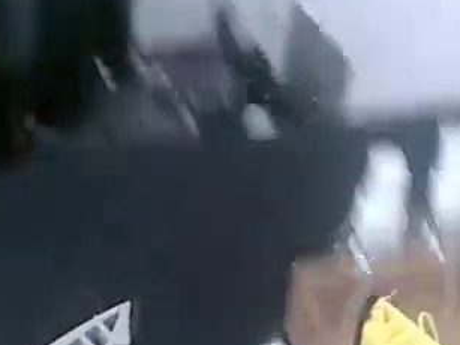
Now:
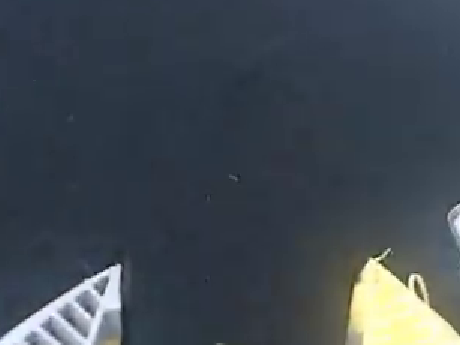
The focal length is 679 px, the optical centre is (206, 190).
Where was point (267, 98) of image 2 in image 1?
[126, 293]
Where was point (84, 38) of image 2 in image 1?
out of view
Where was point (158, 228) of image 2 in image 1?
out of view
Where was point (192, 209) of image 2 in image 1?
out of view
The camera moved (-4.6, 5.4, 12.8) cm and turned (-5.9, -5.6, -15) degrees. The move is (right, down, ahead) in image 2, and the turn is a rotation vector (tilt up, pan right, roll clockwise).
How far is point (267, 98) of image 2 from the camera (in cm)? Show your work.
Match in image 1: (126, 293)
Lens distortion: small
Without the rotation = (126, 293) rotated by (5.9, 5.6, 15) degrees = (178, 207)
Disparity in y = 207 - 98 = 109 px
Pixels from centre = 207 - 190 = 17 px
Depth = (focal length * move down - pixels from centre * move ahead) / disparity = (679 * 5.4 - 17 * 12.8) / 109 = (3666.6 - 217.6) / 109 = 3449 / 109 = 31.6 cm
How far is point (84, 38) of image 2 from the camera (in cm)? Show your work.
Match in image 1: out of view, so can't triangulate
Depth by eye: about 32.2 cm
